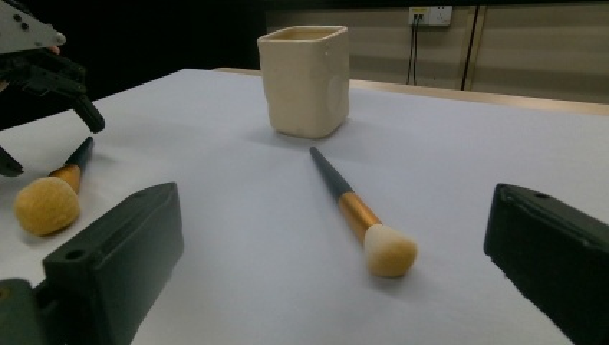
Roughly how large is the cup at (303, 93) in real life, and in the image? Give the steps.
True size ≈ 13.4 cm
Endpoints: (303, 26), (303, 137)
Size in the image = 137 - 26 = 111 px
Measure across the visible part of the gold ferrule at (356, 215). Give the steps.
True size ≈ 1.8 cm
Endpoints: (348, 223), (366, 207)
Size in the image = √((366 - 348)² + (223 - 207)²) = 24 px
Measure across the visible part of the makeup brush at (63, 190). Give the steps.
True size ≈ 4.2 cm
Endpoints: (50, 174), (80, 211)
Size in the image = √((80 - 50)² + (211 - 174)²) = 48 px
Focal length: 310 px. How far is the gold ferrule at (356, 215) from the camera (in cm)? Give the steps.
Depth = focal length · true size / size in the image = 310 · 1.8 / 24 = 23.2 cm
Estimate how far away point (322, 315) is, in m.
0.178
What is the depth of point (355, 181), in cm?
28.4
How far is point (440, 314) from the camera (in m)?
0.172
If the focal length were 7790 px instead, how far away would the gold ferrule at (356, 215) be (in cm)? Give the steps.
Depth = focal length · true size / size in the image = 7790 · 1.8 / 24 = 584.2 cm
